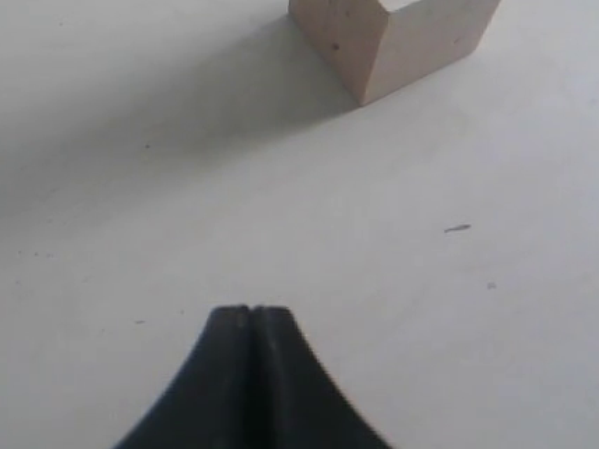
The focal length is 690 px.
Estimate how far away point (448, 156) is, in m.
0.365
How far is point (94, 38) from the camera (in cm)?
39.7
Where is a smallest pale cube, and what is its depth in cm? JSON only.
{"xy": [384, 35], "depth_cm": 32.4}
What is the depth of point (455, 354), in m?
0.317
